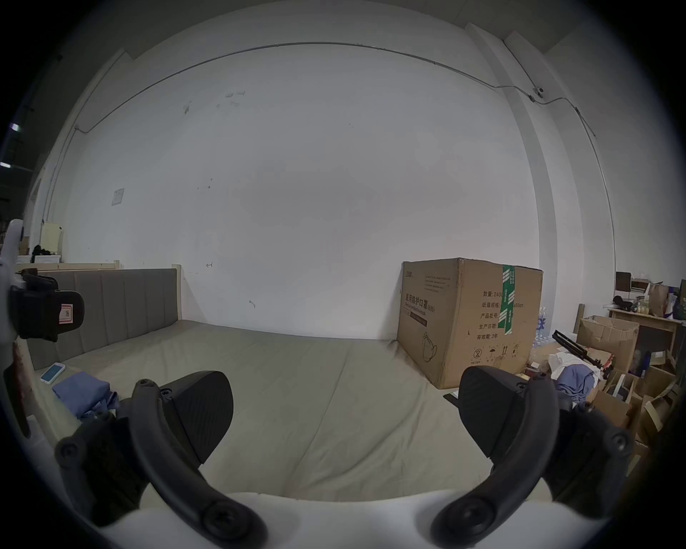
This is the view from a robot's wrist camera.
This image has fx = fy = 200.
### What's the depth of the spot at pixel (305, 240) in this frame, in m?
Approximately 1.193 meters

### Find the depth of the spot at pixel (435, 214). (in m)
Approximately 1.221 meters

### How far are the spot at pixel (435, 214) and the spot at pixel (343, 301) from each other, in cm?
Approximately 82.7 centimeters

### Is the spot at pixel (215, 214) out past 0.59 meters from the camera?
Yes

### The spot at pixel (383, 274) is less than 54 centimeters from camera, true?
No

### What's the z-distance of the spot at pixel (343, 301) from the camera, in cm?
Approximately 121.7 centimeters

